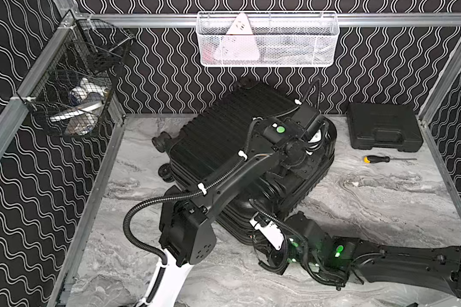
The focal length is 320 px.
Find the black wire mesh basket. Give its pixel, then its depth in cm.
(71, 93), 85.5 cm
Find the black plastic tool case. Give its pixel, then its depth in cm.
(390, 126), 112.6 cm
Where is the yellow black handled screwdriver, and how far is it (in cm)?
(368, 159), 107.7 cm
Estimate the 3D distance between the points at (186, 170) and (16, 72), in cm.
44.4
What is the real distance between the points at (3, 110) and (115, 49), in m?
0.35
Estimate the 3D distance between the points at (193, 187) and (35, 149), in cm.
51.9
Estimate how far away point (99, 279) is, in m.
0.85
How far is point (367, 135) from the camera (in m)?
1.09
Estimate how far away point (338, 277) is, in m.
0.60
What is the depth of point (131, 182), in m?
1.03
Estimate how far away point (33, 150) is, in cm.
79.3
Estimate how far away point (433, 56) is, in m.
1.07
